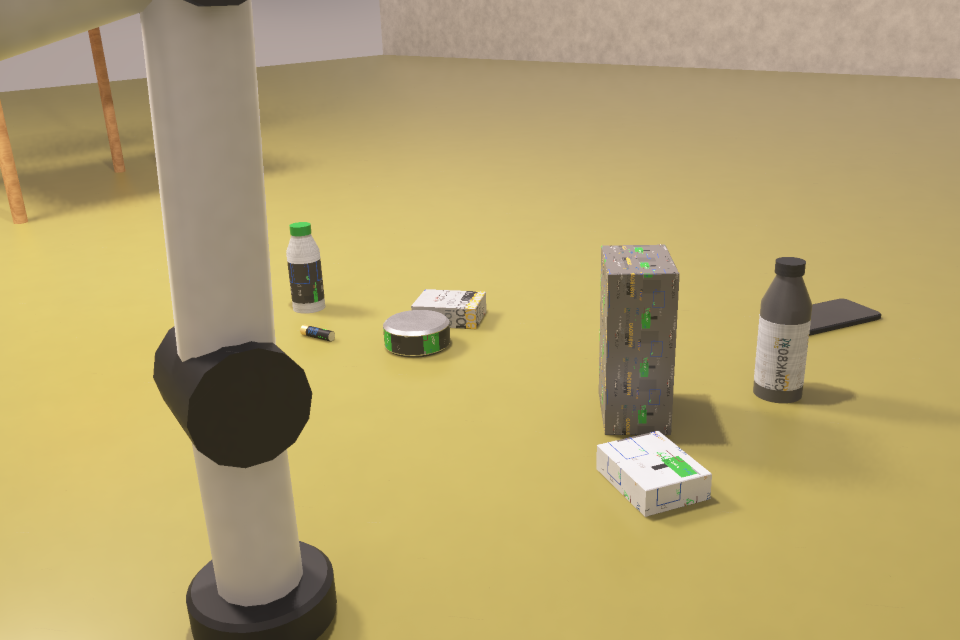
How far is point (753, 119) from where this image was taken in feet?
9.16

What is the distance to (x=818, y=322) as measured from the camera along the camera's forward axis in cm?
111.7

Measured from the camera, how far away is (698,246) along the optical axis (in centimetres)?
148.3

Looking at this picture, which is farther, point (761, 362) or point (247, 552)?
point (761, 362)

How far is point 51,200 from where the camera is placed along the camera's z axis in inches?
78.90

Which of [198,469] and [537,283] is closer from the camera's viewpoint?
[198,469]

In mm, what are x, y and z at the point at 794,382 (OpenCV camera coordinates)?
(337, 67, 919)

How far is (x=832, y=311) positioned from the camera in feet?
3.78

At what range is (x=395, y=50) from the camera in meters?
6.13

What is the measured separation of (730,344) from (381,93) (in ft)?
10.10

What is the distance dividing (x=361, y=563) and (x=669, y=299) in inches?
14.66

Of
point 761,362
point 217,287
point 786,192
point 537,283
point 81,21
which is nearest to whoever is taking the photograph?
point 81,21

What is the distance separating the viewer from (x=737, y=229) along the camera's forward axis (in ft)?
5.17

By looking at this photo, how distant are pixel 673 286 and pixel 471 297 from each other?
423 millimetres

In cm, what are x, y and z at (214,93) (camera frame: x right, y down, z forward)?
(-14.8, -12.6, 47.9)

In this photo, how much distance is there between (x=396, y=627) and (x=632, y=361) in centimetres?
35.6

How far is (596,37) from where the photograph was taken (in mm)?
4892
